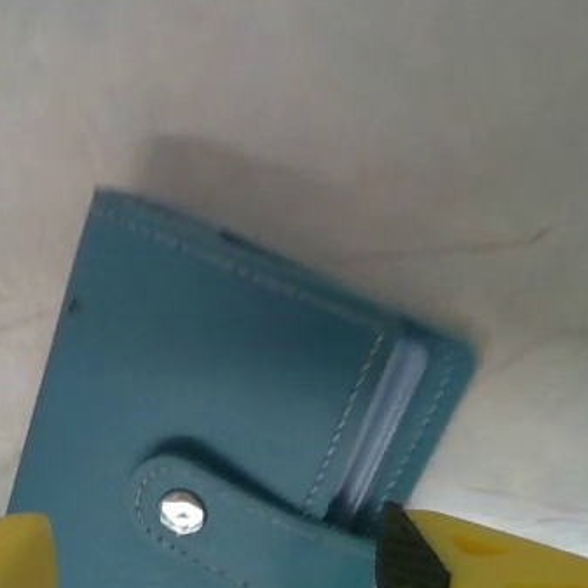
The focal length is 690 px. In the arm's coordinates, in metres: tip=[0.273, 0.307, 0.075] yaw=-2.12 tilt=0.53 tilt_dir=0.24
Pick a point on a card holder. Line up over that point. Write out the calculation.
Card holder: at (217, 393)
Where the gripper would land: (296, 458)
Error right in the picture ≈ -0.015 m
Error up in the picture ≈ 0.012 m
Picture right, in the arm's axes = (cos(yaw), sin(yaw)) = (cos(-2.12), sin(-2.12)) = (-0.522, -0.853)
Picture up, in the arm's axes = (-sin(yaw), cos(yaw)) = (0.853, -0.522)
Move = error right × picture right + error up × picture up = -0.015 × (-0.522, -0.853) + 0.012 × (0.853, -0.522) = (0.018, 0.007) m
New position = tip + move = (0.273, 0.307) + (0.018, 0.007) = (0.291, 0.314) m
Distance to move = √(0.018² + 0.007²) = 0.019 m
Already lined up (within 0.02 m)? 0.019 < 0.02, so yes
